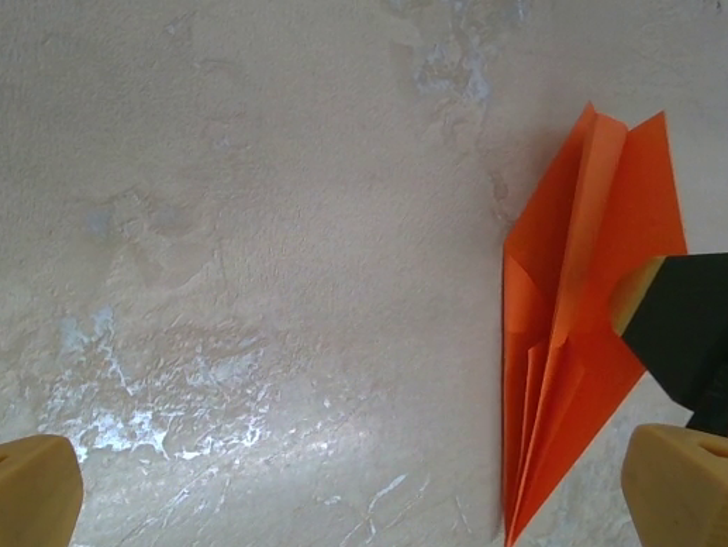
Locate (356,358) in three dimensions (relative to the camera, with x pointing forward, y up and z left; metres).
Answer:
(0.206, -0.032, 0.003)

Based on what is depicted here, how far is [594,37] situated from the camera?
0.886 ft

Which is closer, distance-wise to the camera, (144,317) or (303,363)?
(144,317)

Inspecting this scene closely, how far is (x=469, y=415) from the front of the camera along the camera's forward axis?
0.801 ft

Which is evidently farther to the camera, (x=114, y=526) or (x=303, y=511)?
(x=303, y=511)

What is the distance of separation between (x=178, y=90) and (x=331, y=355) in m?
0.10

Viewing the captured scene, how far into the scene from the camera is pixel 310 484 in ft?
0.66

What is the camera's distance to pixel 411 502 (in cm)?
22.9

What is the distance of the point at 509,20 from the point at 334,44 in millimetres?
92

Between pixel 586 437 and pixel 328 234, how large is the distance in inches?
5.92

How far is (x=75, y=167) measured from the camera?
0.15 m

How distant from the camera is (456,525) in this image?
0.25m

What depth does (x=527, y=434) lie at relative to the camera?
25.5 cm

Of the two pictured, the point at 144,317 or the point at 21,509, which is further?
the point at 144,317

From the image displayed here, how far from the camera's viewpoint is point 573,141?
26.4 centimetres

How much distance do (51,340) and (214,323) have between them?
4.7 cm

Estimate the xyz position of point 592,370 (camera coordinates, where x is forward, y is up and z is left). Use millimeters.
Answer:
(248, -42, -101)
